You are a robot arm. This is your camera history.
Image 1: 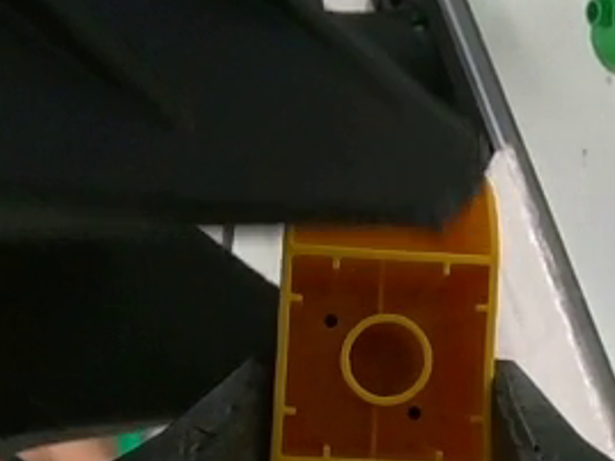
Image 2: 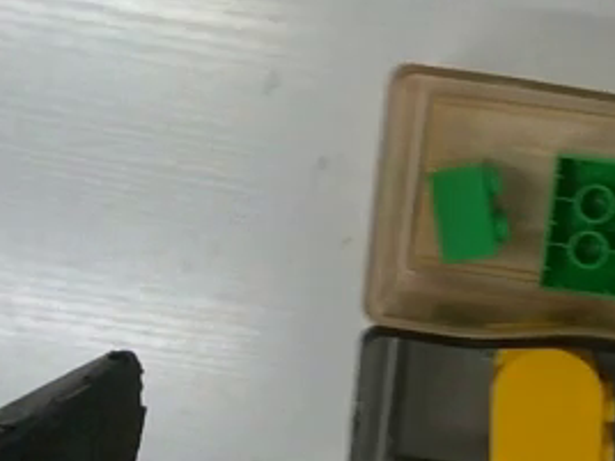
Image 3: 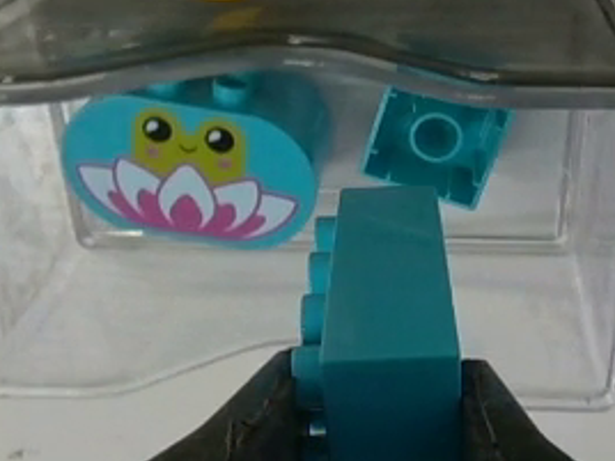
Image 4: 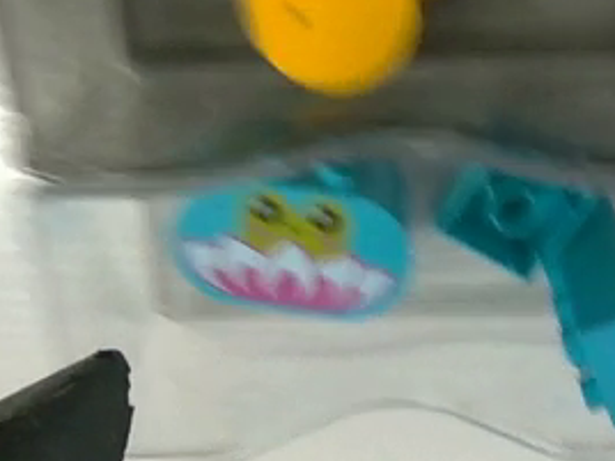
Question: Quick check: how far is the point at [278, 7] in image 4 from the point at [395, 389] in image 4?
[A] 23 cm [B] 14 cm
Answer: B

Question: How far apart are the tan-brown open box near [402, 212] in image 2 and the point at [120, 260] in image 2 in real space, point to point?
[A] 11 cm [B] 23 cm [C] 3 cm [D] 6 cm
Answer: A

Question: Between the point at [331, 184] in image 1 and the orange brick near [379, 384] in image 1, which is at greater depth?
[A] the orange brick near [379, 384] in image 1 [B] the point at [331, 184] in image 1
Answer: A

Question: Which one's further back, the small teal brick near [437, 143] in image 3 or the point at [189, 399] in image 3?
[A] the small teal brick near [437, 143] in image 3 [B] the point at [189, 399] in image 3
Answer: B

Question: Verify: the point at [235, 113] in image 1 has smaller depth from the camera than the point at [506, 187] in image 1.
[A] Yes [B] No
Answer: A

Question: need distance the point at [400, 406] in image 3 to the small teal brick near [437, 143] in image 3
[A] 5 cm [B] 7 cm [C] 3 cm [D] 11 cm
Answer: D

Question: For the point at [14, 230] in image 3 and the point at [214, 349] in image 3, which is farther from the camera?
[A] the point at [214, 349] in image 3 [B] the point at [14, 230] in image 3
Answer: A

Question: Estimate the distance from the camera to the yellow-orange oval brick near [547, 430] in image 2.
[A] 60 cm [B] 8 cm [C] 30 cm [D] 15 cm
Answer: C

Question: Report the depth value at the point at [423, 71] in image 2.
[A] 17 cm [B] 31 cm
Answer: B

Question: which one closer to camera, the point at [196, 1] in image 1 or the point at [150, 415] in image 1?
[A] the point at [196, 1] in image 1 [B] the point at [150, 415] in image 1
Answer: A

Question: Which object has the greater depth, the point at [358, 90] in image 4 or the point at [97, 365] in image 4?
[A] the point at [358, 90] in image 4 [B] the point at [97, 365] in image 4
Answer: A

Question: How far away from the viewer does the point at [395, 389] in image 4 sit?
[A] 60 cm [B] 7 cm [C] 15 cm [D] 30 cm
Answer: D

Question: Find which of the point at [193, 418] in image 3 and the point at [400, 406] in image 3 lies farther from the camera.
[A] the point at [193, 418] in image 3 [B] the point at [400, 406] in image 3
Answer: A

